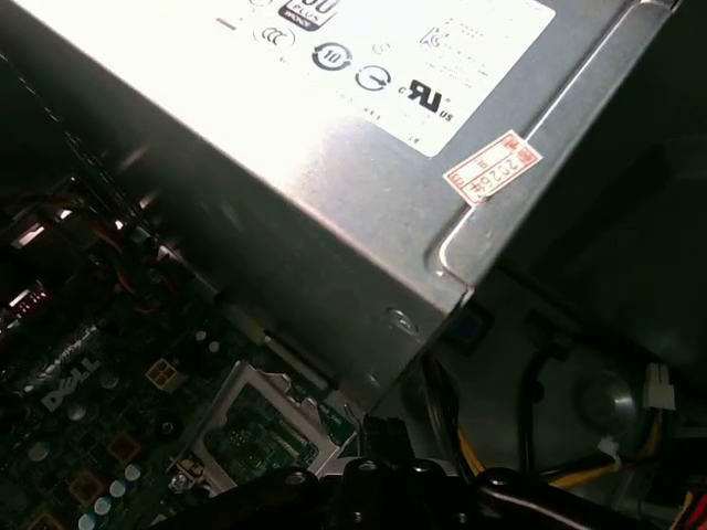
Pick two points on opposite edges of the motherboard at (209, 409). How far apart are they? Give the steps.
Real size ≈ 13.4 cm
Edge pixels: (27, 409), (346, 409)
Size in the image = 346 - 27 = 319 px
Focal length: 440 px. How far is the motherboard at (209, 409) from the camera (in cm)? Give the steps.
Distance from the camera = focal length × real size / size in the image = 440 × 13.4 / 319 = 18.5 cm
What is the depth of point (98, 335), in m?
0.194
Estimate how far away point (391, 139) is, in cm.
6.7
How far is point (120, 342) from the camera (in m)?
0.194
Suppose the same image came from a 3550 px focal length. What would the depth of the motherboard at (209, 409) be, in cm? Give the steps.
Distance from the camera = focal length × real size / size in the image = 3550 × 13.4 / 319 = 149.1 cm
